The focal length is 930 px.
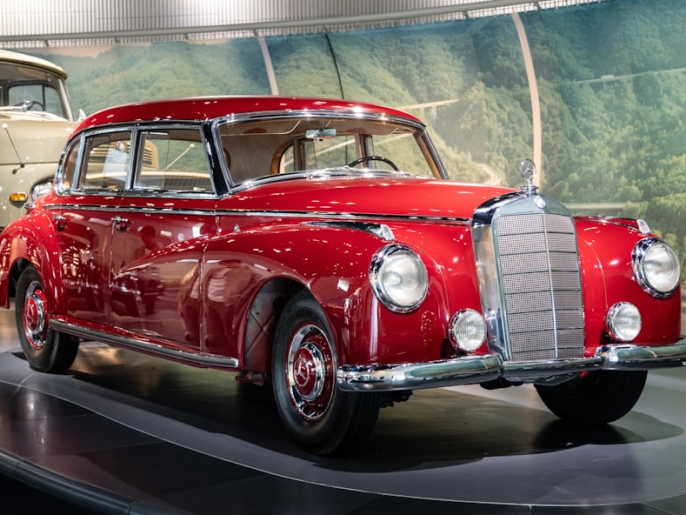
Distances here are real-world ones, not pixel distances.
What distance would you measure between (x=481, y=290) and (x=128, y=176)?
2242mm

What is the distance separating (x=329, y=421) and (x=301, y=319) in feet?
1.42

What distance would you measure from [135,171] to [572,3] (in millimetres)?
6006

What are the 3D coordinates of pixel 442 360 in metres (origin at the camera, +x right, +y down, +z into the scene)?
(0.36, 0.38, 3.43)

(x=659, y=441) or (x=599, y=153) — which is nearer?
(x=659, y=441)

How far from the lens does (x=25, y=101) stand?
8.47m

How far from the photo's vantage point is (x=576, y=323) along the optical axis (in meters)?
3.85

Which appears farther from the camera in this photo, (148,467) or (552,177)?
(552,177)

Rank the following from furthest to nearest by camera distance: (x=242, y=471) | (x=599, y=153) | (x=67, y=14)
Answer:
(x=67, y=14)
(x=599, y=153)
(x=242, y=471)

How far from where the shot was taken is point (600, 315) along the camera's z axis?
3922 mm

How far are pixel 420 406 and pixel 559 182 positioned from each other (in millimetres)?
5064

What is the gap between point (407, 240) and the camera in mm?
3608

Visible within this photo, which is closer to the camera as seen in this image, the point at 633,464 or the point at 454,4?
the point at 633,464

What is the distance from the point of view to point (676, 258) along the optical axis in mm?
4068

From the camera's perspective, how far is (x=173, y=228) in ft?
14.9

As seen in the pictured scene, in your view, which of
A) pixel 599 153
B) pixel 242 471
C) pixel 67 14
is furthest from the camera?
pixel 67 14

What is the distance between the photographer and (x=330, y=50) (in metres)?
10.9

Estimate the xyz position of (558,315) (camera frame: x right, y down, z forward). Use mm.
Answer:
(876, 235, 3795)

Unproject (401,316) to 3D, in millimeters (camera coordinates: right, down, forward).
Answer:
(216, 217, 3446)

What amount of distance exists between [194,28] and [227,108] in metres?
7.33

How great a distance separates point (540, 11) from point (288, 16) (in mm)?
3375

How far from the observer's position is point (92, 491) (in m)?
3.24

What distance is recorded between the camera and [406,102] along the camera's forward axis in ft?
34.5
